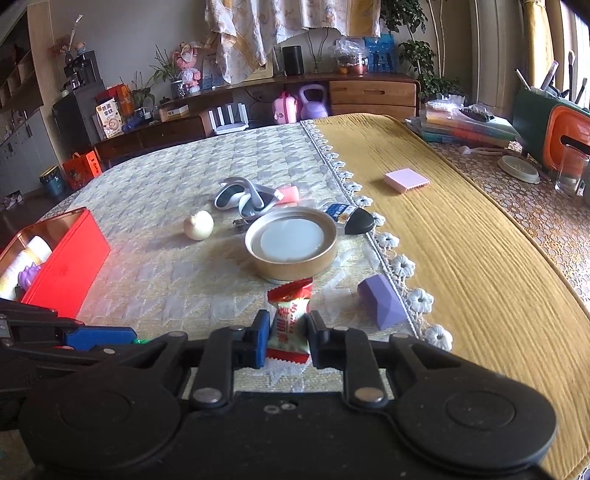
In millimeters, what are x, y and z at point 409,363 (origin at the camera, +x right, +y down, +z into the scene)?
(34, 32, 69)

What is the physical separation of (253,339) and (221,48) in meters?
1.900

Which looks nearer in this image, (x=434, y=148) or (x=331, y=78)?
(x=434, y=148)

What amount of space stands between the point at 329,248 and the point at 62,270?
0.823 ft

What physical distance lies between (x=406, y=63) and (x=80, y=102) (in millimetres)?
2501

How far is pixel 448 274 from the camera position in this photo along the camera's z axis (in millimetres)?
197

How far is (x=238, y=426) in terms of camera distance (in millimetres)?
47

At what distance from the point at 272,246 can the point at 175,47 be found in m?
2.135

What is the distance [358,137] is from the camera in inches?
17.56

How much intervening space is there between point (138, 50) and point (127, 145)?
32.53 inches

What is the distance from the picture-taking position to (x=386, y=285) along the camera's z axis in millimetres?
179

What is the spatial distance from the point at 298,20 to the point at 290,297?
1.780 metres

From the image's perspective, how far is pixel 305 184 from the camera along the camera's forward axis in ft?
1.094

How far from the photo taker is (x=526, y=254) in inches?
7.72

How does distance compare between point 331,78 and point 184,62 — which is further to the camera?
point 184,62

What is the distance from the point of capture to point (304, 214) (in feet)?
0.809

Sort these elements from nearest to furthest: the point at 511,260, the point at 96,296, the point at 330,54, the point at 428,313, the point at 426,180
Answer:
the point at 428,313
the point at 511,260
the point at 96,296
the point at 426,180
the point at 330,54

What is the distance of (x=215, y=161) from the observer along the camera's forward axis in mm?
438

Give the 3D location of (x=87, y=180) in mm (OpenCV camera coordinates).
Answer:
(-1781, -636, 1876)

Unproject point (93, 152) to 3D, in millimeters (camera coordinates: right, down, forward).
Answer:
(-1659, -846, 1780)

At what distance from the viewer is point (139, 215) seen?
339 mm

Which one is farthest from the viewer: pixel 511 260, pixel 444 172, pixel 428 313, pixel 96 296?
pixel 444 172

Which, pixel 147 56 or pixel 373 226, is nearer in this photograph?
pixel 373 226
